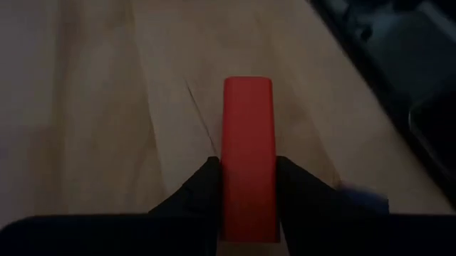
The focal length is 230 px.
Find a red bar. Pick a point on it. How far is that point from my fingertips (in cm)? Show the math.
Where the fingertips would meet: at (250, 170), depth ≈ 11.0 cm
Red bar: at (251, 226), depth ≈ 8.8 cm
Forward = object depth - fingertip depth = 8.8 - 11.0 = -2.2 cm
Right of the fingertips ≈ -0.2 cm
Down from the fingertips ≈ 1.8 cm
Distance = sqrt(forward^2 + right^2 + down^2) = sqrt((-2.2)^2 + (-0.2)^2 + 1.8^2) = 2.8 cm
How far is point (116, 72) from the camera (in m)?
0.146
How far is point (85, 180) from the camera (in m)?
0.113
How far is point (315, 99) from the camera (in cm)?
15.5
